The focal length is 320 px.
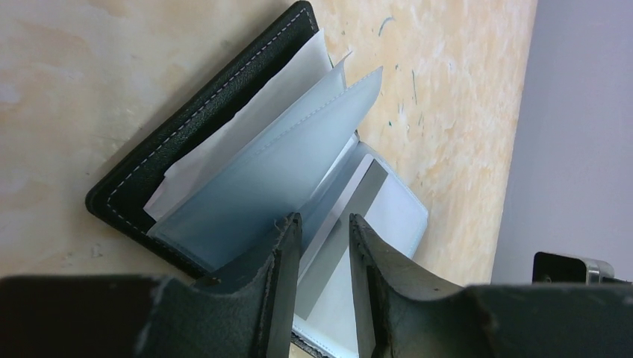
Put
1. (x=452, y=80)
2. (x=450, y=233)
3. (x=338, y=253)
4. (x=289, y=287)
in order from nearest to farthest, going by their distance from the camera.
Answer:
(x=289, y=287) → (x=338, y=253) → (x=452, y=80) → (x=450, y=233)

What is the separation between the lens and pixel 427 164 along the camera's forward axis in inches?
10.39

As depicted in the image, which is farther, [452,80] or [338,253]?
[452,80]

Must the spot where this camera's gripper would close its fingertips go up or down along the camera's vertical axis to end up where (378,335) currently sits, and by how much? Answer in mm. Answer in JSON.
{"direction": "down", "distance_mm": 17}

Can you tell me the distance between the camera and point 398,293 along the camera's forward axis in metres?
0.060

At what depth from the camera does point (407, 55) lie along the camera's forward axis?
0.686 feet

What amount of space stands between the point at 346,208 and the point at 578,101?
1.727 feet

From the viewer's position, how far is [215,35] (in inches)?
4.34

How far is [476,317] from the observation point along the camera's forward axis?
0.035 meters

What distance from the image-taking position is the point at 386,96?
199 mm

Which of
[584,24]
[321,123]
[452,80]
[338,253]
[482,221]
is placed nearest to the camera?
[321,123]

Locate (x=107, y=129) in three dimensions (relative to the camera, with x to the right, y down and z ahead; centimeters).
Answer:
(-6.1, -1.4, 9.1)

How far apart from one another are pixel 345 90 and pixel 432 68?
131 mm

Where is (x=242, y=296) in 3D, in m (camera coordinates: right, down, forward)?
(-0.013, 0.020, 0.054)

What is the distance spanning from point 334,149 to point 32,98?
10.3 centimetres

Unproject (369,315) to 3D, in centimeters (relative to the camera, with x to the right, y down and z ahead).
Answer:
(1.3, 3.8, 8.9)

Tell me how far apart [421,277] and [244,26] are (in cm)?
10.4

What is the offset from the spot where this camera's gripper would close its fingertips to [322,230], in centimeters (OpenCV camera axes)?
(0.0, 0.5, 0.3)

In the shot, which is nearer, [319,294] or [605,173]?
[319,294]

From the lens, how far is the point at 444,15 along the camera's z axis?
0.786 ft

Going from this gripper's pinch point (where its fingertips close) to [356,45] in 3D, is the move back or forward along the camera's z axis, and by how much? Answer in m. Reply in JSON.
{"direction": "forward", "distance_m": 0.019}

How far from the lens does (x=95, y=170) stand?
0.091 m

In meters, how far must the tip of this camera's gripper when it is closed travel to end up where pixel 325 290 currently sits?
0.035

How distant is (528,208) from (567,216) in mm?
57

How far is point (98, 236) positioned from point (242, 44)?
0.262 feet

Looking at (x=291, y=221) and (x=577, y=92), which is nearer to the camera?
(x=291, y=221)

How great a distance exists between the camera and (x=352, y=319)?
0.167 m
